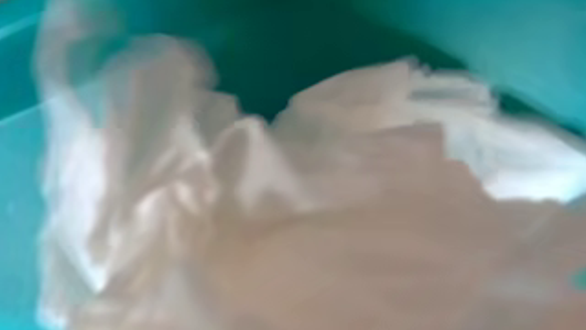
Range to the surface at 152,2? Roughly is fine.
~4 inches.

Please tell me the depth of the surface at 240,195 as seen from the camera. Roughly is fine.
~4 inches.

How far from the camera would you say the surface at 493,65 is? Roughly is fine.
~4 inches.

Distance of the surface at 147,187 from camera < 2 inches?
No.

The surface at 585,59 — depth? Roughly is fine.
~4 inches.

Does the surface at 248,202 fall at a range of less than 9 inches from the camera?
Yes.

